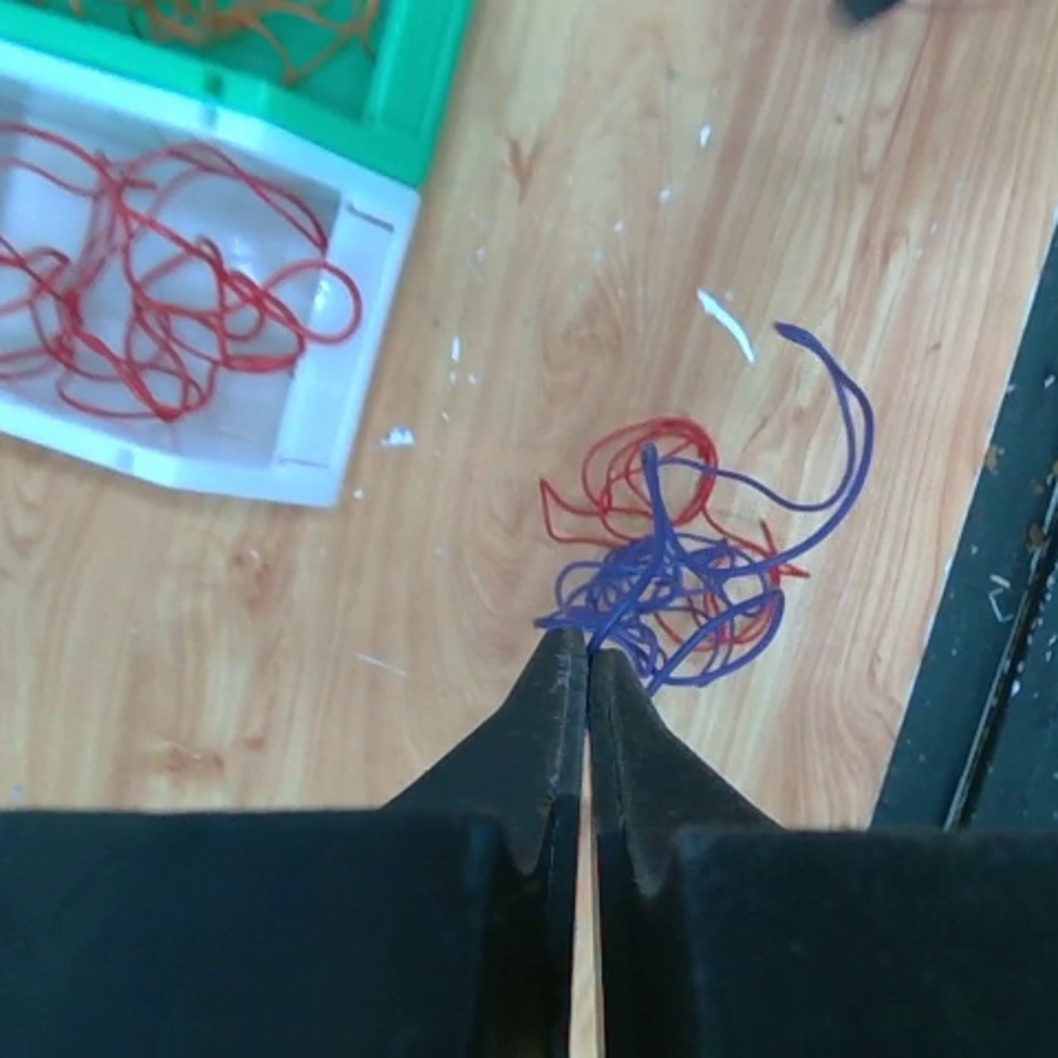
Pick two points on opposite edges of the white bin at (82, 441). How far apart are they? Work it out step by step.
True size ~ 12.0 cm
Edge pixels: (28, 442), (140, 84)
Apparent size = sqrt((140 - 28)**2 + (442 - 84)**2) = 375 px
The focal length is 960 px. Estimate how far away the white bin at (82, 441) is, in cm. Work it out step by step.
Distance = focal length * true size / apparent size = 960 * 12.0 / 375 = 30.7 cm
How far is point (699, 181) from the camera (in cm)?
36.4
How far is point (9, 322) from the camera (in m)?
0.366
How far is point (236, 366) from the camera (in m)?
0.369
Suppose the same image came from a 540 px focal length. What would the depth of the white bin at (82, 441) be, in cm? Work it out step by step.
Distance = focal length * true size / apparent size = 540 * 12.0 / 375 = 17.3 cm
